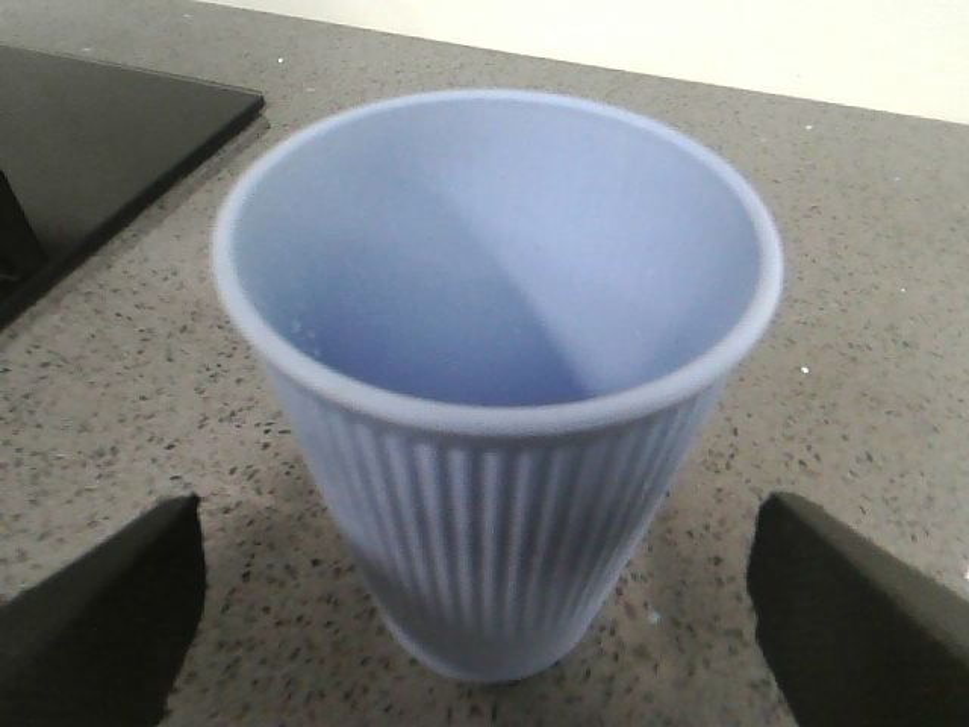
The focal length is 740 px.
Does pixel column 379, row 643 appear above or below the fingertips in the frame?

below

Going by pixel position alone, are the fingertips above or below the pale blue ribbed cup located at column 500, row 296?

below

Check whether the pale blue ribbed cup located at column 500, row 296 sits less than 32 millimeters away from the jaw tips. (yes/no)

no

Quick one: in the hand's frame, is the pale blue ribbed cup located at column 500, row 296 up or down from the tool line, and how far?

up by 24 millimeters

